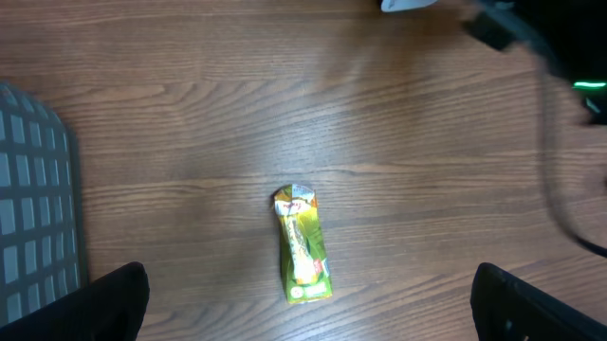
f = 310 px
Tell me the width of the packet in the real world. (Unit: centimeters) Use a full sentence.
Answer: The real width of the packet is roughly 5.4 cm.
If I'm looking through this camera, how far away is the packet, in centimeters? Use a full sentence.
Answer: The packet is at a depth of 35.6 cm.
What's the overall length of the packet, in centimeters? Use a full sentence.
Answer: In real life, the packet is about 14.3 cm long.
